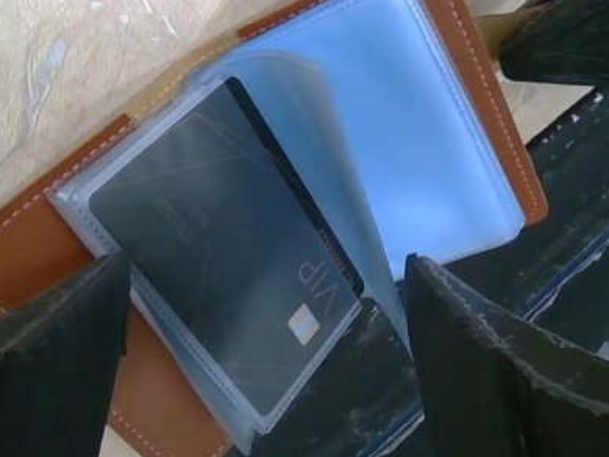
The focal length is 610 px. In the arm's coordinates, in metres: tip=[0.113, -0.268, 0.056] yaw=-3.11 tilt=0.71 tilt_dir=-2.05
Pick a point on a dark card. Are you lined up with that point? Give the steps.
Dark card: pixel (211, 211)
Going straight down, the gripper lands at: (236, 236)
Offset right in the picture ≈ -0.007 m
Offset up in the picture ≈ 0.008 m
Picture right, in the arm's axes = (cos(yaw), sin(yaw)) = (cos(-3.11), sin(-3.11)) = (-1.000, -0.032)
Picture up, in the arm's axes = (-sin(yaw), cos(yaw)) = (0.032, -1.000)
Move = offset right * picture right + offset up * picture up = -0.007 * (-1.000, -0.032) + 0.008 * (0.032, -1.000) = (0.007, -0.008) m
New position = tip + move = (0.113, -0.268) + (0.007, -0.008) = (0.120, -0.276) m
Distance to move = sqrt(0.007^2 + (-0.008)^2) = 0.011 m
Lined up (within 0.02 m)? 0.011 < 0.02, so yes
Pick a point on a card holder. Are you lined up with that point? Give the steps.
Card holder: pixel (24, 250)
Going straight down, the gripper lands at: (236, 236)
Offset right in the picture ≈ -0.054 m
Offset up in the picture ≈ 0.004 m
Picture right, in the arm's axes = (cos(yaw), sin(yaw)) = (cos(-3.11), sin(-3.11)) = (-1.000, -0.032)
Picture up, in the arm's axes = (-sin(yaw), cos(yaw)) = (0.032, -1.000)
Move = offset right * picture right + offset up * picture up = -0.054 * (-1.000, -0.032) + 0.004 * (0.032, -1.000) = (0.054, -0.002) m
New position = tip + move = (0.113, -0.268) + (0.054, -0.002) = (0.167, -0.270) m
Distance to move = sqrt(0.054^2 + (-0.002)^2) = 0.054 m
Lined up (within 0.02 m)? 0.054 >= 0.02, so no
